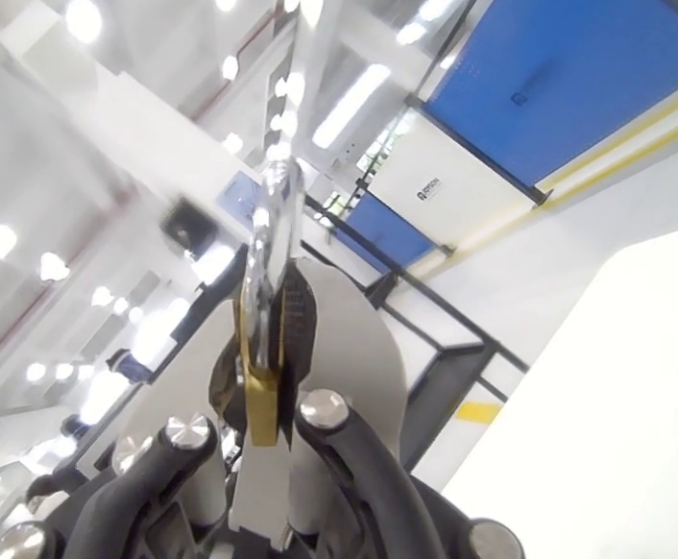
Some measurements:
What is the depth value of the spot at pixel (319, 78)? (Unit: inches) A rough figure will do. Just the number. 224
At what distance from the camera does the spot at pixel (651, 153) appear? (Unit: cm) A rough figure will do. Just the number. 235
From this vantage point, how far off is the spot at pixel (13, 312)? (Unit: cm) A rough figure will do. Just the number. 442
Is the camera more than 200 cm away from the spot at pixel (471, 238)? yes
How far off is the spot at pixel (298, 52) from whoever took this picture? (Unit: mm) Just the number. 5420
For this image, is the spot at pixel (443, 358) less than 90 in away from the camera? yes
